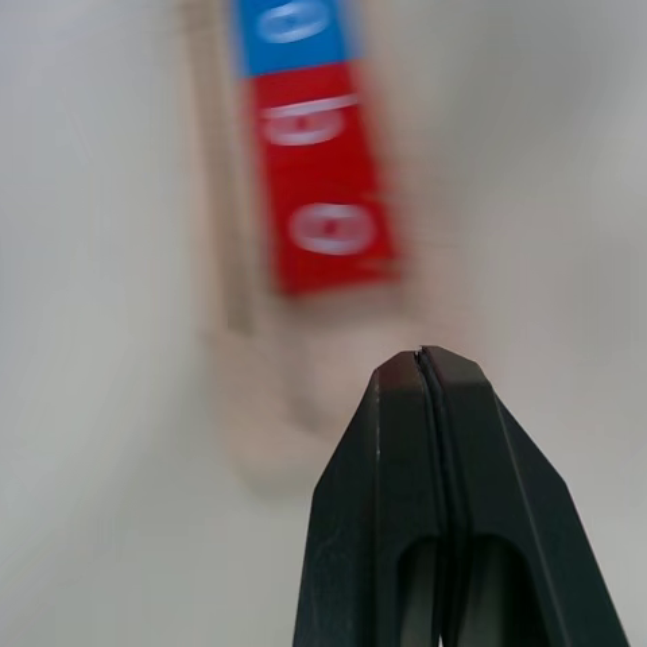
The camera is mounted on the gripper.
Input: how wide the red block near (306, 113) is? Roughly is fine.
Output: Best guess: 3 cm.
Input: How far apart, point to point, are the red block near (306, 113) and the blue block near (285, 34)? Roughly is fine.
Output: Around 3 cm, point to point.
